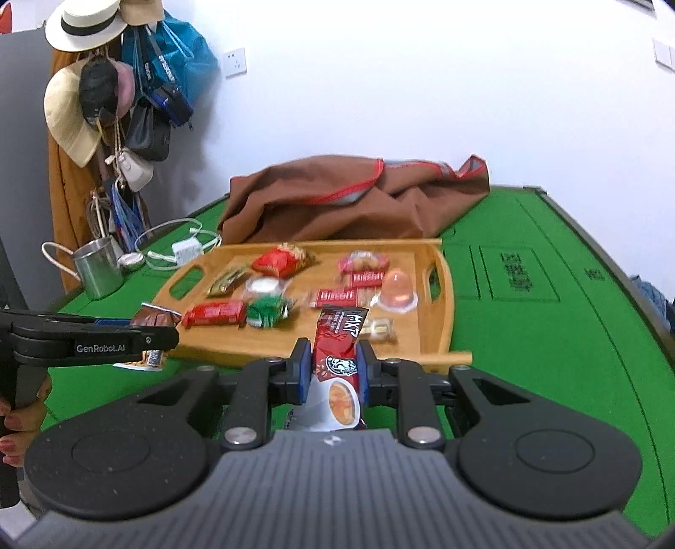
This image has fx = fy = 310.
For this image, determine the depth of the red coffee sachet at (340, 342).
14.4 cm.
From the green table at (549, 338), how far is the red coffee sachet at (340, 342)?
26.0 cm.
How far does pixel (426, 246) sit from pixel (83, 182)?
104.8 cm.
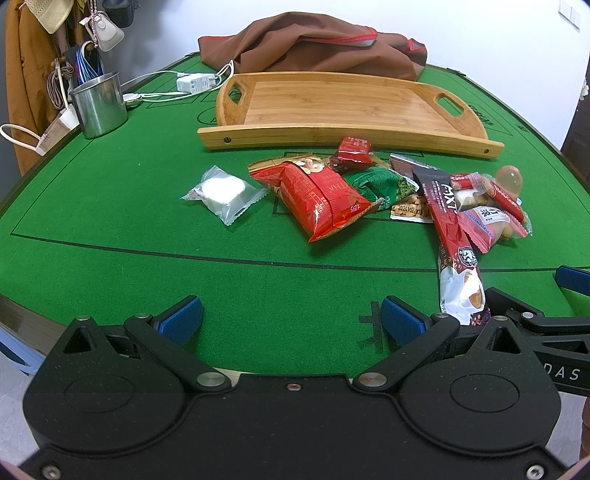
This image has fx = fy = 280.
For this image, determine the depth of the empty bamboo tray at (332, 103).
35.5 cm.
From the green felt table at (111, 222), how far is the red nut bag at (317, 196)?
18.1 cm.
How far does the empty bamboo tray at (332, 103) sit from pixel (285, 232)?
24.6 cm.
